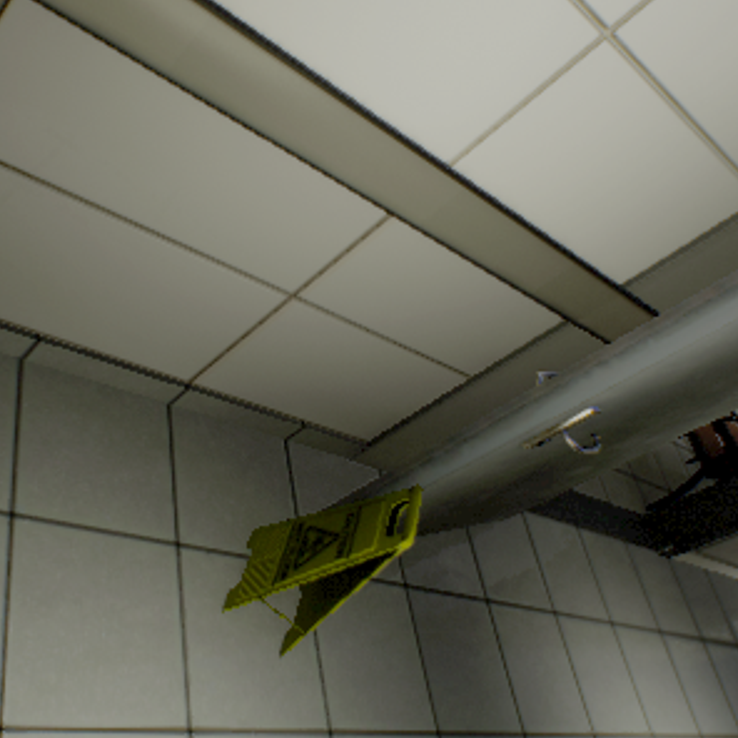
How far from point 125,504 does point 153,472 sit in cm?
16

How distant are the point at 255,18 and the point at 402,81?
0.35 metres

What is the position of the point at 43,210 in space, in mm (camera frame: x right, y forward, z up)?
(-759, 1777, 367)

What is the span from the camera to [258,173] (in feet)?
5.99

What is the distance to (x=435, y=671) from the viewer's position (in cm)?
281

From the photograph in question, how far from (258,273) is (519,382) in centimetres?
112

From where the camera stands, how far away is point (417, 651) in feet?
9.18

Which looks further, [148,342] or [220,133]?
[148,342]

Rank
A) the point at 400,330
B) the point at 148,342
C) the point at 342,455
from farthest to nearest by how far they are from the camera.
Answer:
the point at 342,455 → the point at 400,330 → the point at 148,342

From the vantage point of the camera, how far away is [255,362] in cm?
245

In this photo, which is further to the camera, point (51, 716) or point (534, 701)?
point (534, 701)

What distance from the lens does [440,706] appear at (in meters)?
2.74

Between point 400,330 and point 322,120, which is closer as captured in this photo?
point 322,120

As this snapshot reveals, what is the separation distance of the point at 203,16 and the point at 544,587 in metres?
2.96

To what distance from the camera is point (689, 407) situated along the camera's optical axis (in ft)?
8.76

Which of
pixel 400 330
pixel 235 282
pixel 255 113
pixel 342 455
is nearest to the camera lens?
pixel 255 113

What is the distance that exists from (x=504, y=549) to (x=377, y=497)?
4.93ft

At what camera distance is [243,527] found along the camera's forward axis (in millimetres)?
2481

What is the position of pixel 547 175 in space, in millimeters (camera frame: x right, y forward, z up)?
(429, 2035, 480)

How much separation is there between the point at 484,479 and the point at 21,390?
1.39 meters

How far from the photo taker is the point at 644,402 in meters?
2.29

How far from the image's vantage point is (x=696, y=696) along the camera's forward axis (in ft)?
13.8

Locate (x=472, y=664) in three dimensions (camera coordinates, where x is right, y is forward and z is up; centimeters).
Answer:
(36, 299, -109)
